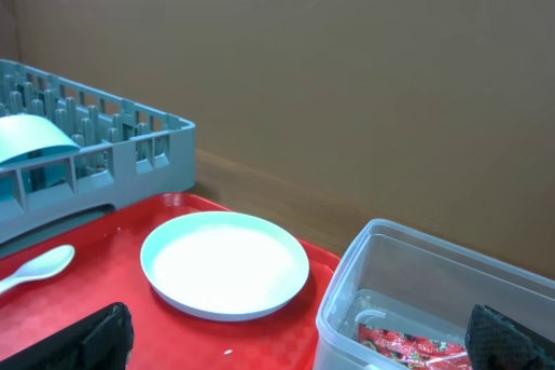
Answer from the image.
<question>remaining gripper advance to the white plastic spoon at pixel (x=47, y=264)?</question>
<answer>204 millimetres</answer>
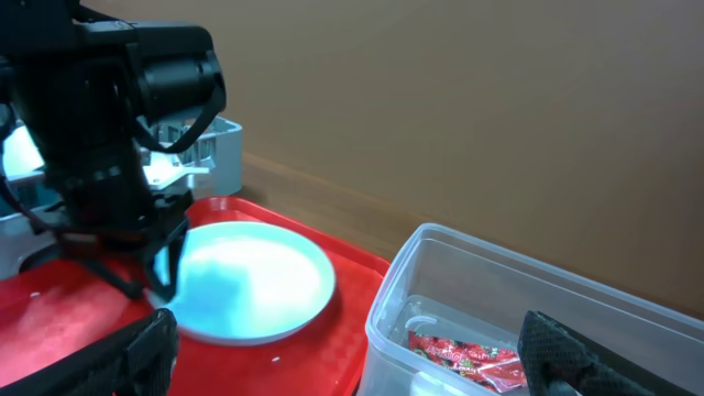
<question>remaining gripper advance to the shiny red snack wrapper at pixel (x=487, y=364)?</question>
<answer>158 millimetres</answer>
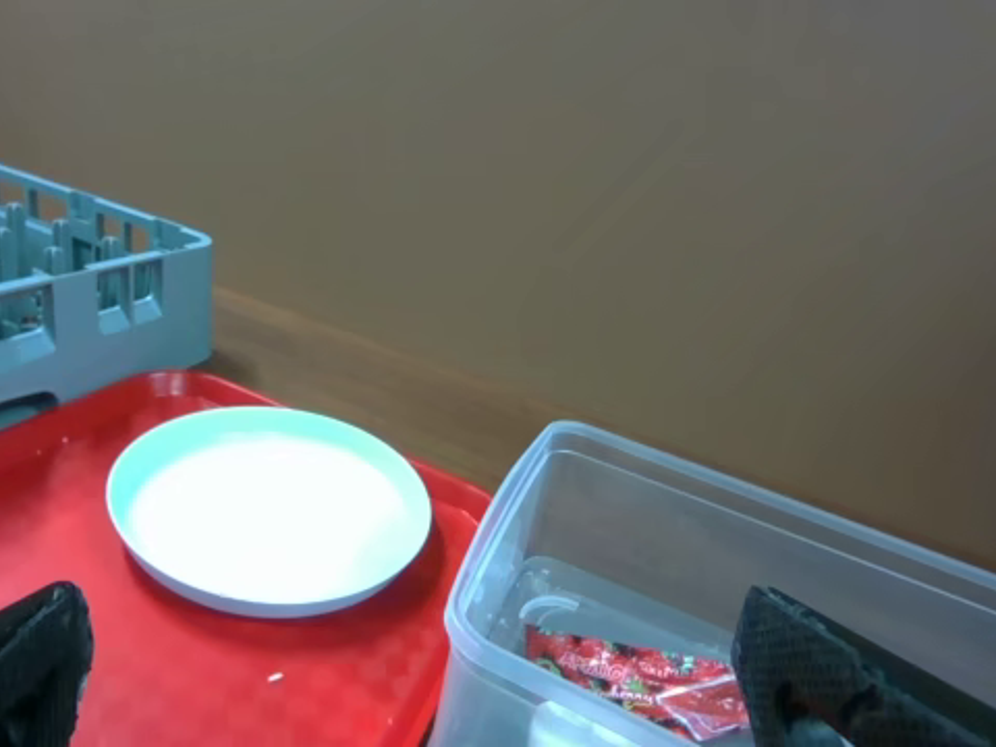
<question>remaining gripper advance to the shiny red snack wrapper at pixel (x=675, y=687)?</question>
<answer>158 millimetres</answer>
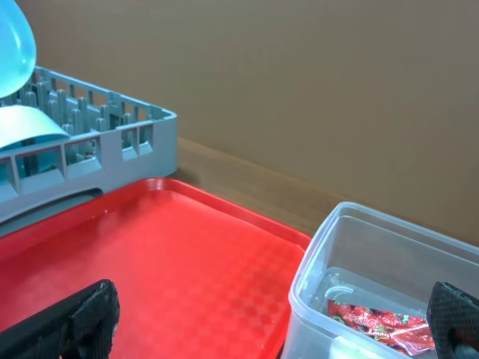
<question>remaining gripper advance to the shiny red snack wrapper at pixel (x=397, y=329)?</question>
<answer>159 millimetres</answer>
